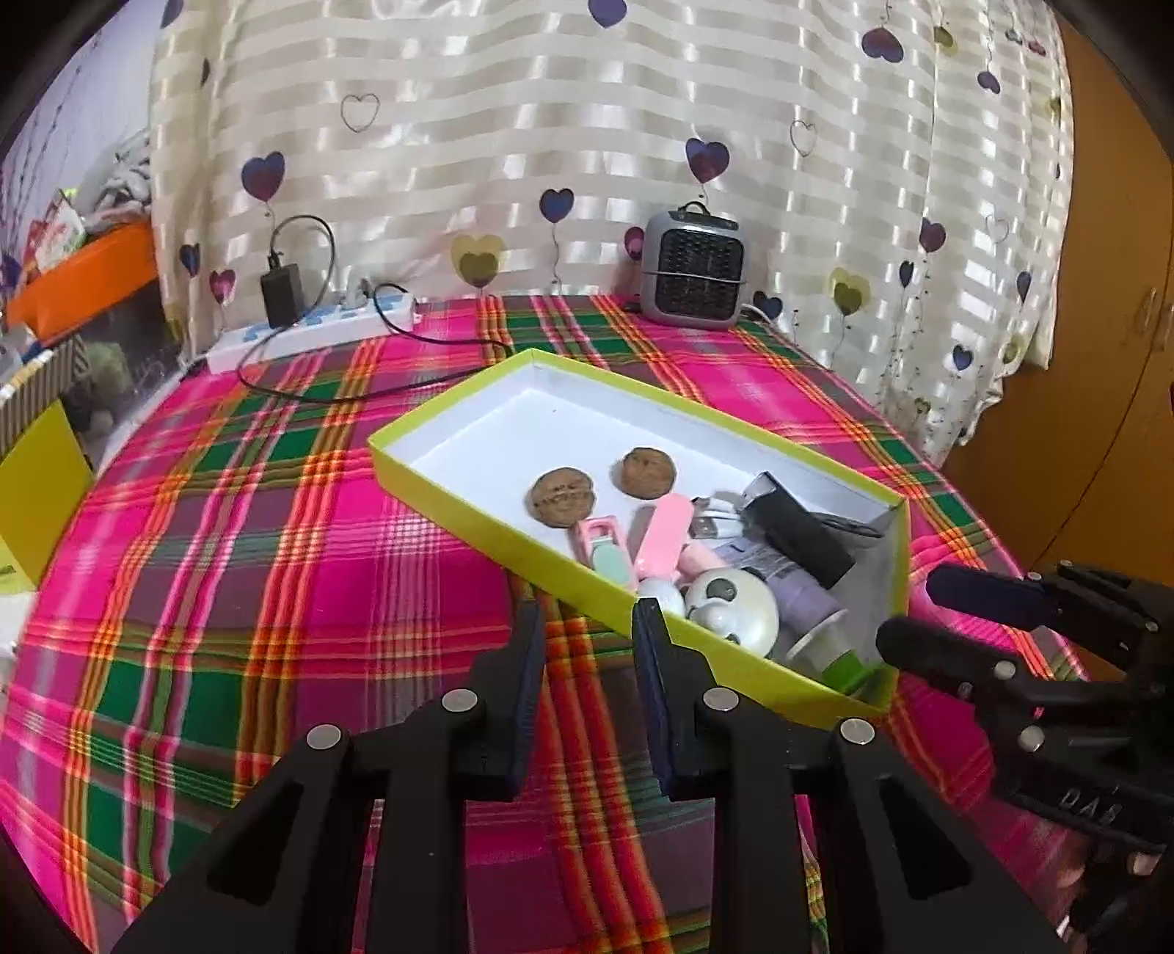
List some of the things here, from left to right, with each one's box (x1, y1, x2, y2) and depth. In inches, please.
- white power strip: [205, 291, 416, 374]; 15.6 in
- black power adapter: [260, 254, 305, 329]; 14.5 in
- yellow and white box: [368, 350, 910, 727]; 10.7 in
- pink plastic object: [574, 516, 638, 591]; 7.9 in
- pink plastic object: [634, 494, 694, 580]; 7.9 in
- white round object: [637, 578, 685, 617]; 6.9 in
- gray portable heater: [641, 202, 746, 329]; 16.9 in
- pink plastic object: [677, 541, 728, 581]; 7.9 in
- white round object: [685, 568, 779, 658]; 6.8 in

